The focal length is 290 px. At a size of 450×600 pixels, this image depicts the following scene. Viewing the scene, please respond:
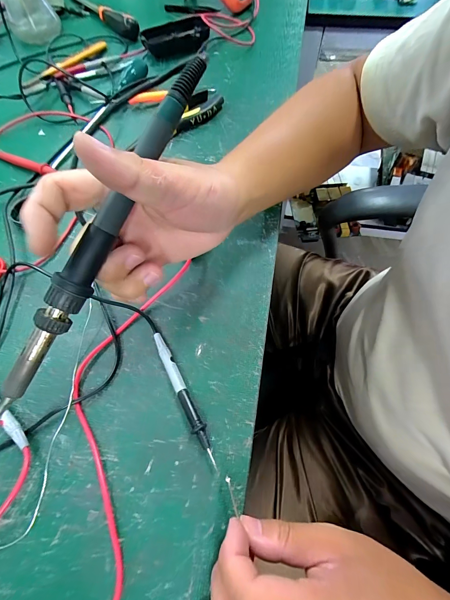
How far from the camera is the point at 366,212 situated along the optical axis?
461mm

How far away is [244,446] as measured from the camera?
220 mm

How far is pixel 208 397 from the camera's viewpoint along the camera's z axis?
0.780 ft

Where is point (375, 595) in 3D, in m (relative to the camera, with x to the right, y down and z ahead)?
(0.075, 0.147, 0.145)

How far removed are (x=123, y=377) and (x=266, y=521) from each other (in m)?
0.149

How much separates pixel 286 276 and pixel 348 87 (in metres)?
0.267

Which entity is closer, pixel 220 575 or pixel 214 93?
pixel 220 575

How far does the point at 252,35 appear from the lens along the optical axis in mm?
496

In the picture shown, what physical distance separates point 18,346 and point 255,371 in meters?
0.215

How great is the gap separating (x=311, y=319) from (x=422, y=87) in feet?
1.066

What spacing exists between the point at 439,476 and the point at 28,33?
0.868m

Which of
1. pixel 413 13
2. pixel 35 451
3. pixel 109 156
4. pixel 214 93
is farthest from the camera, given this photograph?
pixel 413 13

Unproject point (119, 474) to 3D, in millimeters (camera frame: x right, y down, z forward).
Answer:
(-78, 128, 217)

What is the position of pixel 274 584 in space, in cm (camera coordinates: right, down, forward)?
(2.5, 14.2, 14.6)

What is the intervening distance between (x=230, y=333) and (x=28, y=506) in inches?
7.61

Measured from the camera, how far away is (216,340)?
0.260 metres

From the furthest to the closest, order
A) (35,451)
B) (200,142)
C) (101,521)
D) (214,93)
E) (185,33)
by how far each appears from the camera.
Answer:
(185,33), (214,93), (200,142), (35,451), (101,521)

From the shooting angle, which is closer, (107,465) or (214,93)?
(107,465)

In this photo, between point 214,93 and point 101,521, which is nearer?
point 101,521

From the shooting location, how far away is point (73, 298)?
0.165m

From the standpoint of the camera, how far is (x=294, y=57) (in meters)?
0.468

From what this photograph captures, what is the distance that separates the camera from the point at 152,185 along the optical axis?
0.156m

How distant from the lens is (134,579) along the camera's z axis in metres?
0.190
